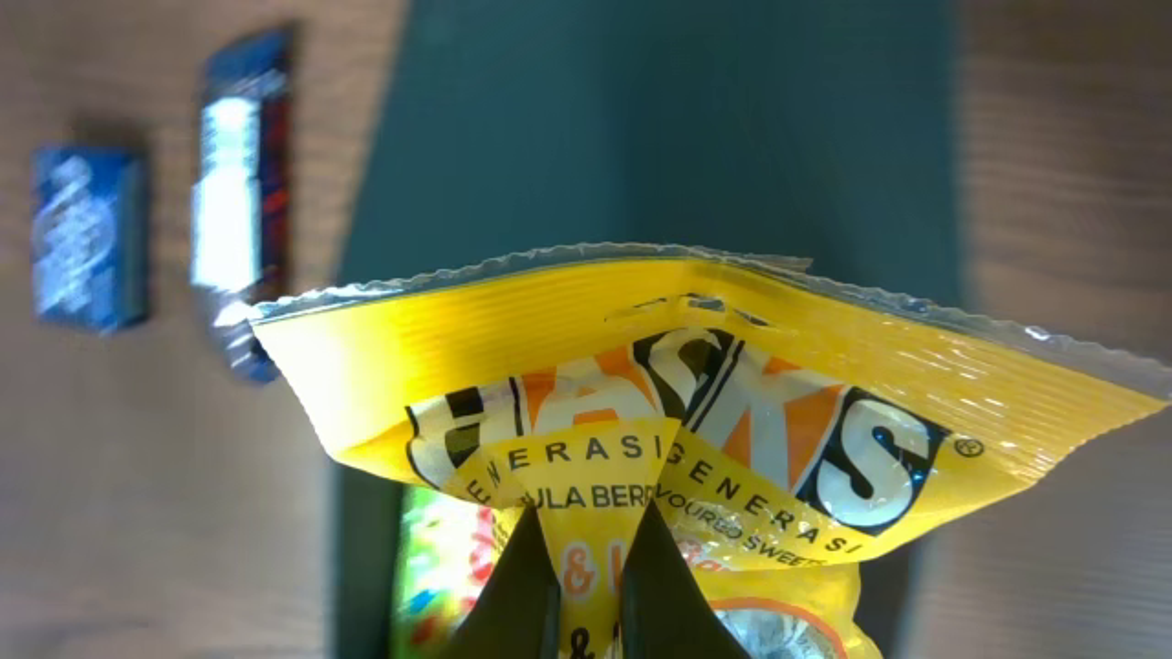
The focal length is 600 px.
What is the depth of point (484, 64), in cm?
24.6
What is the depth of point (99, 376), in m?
0.286
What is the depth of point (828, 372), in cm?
8.9
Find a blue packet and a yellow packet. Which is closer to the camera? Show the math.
Blue packet: pixel (92, 204), depth ≈ 24.8 cm
Yellow packet: pixel (588, 381), depth ≈ 8.7 cm
Compare the depths: 8.7 < 24.8
Answer: yellow packet
